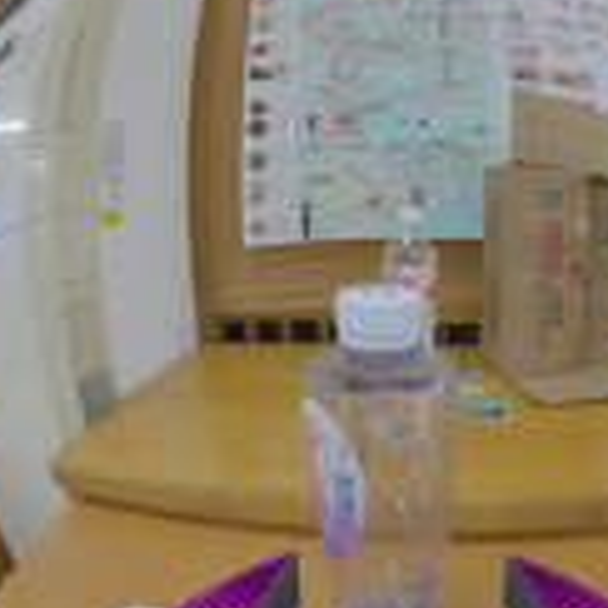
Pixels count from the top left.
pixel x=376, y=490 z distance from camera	0.15m.
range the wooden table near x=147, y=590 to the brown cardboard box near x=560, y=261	0.60m.
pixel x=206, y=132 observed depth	0.82m.
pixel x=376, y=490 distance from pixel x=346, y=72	0.78m.
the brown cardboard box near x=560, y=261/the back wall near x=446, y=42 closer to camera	The brown cardboard box.
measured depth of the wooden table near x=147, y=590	0.28m.
